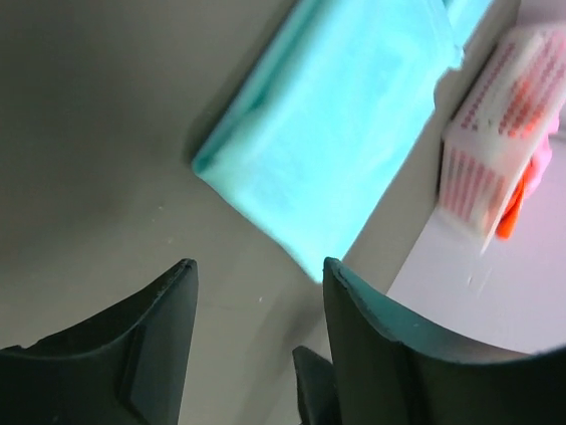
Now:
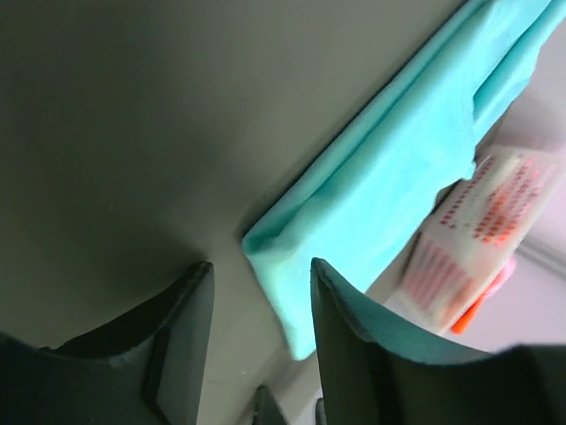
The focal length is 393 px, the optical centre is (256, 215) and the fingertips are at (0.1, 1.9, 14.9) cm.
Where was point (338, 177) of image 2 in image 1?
[273, 85]
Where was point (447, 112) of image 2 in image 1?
out of view
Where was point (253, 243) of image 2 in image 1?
[202, 164]
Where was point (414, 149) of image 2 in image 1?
[377, 44]
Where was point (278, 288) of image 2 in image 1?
[243, 199]
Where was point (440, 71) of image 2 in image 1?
out of view
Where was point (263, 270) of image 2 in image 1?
[221, 186]
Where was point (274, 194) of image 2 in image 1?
[212, 115]
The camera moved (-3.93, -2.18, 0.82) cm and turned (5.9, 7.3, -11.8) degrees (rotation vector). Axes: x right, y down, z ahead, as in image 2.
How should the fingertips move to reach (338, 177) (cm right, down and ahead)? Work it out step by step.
Match in image 1: (273, 85)
Lens distortion: small
With the camera's turn undone = (273, 85) rotated by (-5.9, -7.3, 11.8) degrees = (245, 129)
Disparity in x = 245 - 338 = -93 px
Pixels from centre = 245 - 256 = -11 px
Depth = (focal length × move right - pixels from centre × move ahead) / disparity = (393 × (-3.93) - (-11) × 0.82) / (-93) = (-1544.49 - (-9.02)) / (-93) = -1535.47 / (-93) = 16.5 cm
Right of the camera = (x - centre x) × depth / focal length = (338 - 256) × 16.5 / 393 = 3.4 cm
Down from the camera = (y - centre y) × depth / focal length = (177 - 215) × 16.5 / 393 = -1.6 cm
From the fingertips = (right, down, depth) - fingertips = (3.4, -1.6, 16.5) - (0.1, 1.9, 14.9) = (3.3, -3.5, 1.6) cm
If I closed now, would that point be between the fingertips? no
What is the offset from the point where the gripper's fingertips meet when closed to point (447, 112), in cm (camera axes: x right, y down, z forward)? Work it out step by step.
Match in image 1: out of view, so can't triangulate
Estimated depth ≈ 22.4 cm
Right of the camera ≈ 11.0 cm
Down from the camera ≈ -6.0 cm
From the fingertips = (right, down, depth) - fingertips = (11.0, -6.0, 22.4) - (0.1, 1.9, 14.9) = (10.9, -7.9, 7.5) cm
If I closed now, would that point be between the fingertips? no
